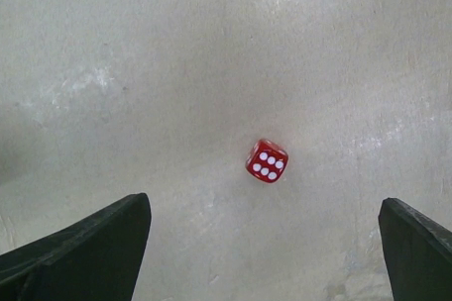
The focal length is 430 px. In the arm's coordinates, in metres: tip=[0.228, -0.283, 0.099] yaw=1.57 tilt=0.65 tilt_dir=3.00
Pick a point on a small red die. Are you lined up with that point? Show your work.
Small red die: pixel (269, 157)
Spot straight below the gripper: (254, 153)
Gap right in the image ~ 0.007 m
Gap up in the image ~ -0.002 m
Image right, in the arm's axes = (cos(yaw), sin(yaw)) = (cos(1.57), sin(1.57)) = (0.001, 1.000)
Image up, in the arm's axes = (-sin(yaw), cos(yaw)) = (-1.000, 0.001)
Move = gap right * image right + gap up * image up = 0.007 * (0.001, 1.000) + (-0.002) * (-1.000, 0.001) = (0.002, 0.007) m
Goal = tip + move = (0.228, -0.283) + (0.002, 0.007) = (0.230, -0.276) m
Distance to move = sqrt(0.002**2 + 0.007**2) = 0.007 m
Lined up (within 0.02 m)? 0.007 < 0.02, so yes
